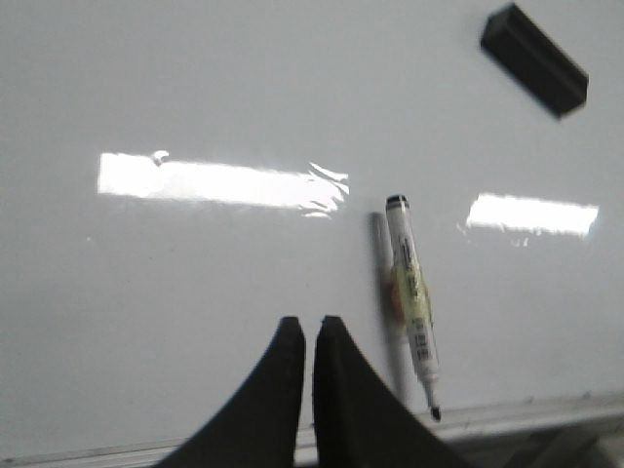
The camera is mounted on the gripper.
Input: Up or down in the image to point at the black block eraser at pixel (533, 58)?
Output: The answer is up.
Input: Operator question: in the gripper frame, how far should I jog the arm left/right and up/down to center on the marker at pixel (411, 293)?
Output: The gripper should go 64 millimeters to the right and 78 millimeters down.
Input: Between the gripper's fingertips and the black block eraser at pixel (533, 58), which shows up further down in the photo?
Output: In the photo, the gripper's fingertips appear further down.
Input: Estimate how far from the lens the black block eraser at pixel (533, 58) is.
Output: It's roughly 453 millimeters from the lens.
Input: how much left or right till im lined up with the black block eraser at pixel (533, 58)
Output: My estimate is 212 millimeters to the right.
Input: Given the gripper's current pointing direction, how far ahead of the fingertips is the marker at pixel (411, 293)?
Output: Around 162 millimeters to go.
